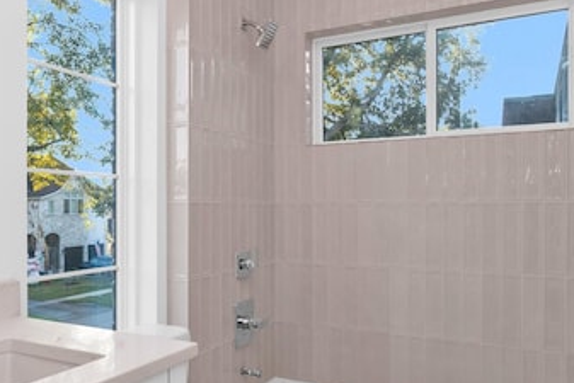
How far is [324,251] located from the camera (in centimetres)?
258

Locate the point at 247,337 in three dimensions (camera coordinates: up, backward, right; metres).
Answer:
(-0.67, -2.32, -0.18)

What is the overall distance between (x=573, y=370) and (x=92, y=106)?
2.15m

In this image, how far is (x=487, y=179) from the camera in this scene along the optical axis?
2.29 meters

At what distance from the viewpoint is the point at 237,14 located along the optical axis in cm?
237

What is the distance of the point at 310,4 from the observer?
2659mm

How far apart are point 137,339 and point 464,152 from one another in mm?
1730

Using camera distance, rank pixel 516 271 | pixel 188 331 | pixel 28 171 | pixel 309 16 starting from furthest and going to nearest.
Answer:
pixel 309 16, pixel 516 271, pixel 188 331, pixel 28 171

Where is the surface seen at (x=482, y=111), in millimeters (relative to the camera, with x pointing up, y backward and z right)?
(352, -2387, 872)

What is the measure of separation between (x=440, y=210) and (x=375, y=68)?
0.79 meters

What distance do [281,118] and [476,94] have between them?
0.92 m

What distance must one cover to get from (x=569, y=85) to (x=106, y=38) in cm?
188

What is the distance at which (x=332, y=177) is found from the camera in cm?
258

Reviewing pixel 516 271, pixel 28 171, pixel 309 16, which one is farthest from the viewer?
pixel 309 16

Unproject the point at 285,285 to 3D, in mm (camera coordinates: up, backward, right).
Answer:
(-487, -2638, -13)

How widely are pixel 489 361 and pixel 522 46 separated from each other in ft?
4.57

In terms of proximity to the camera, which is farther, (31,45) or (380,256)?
(380,256)

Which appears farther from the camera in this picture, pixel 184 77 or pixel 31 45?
pixel 184 77

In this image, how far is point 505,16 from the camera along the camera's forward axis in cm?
239

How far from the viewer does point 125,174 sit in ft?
6.36

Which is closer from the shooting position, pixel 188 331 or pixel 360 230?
pixel 188 331

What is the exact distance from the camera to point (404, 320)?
240 centimetres

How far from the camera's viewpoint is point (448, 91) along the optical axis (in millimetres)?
2475
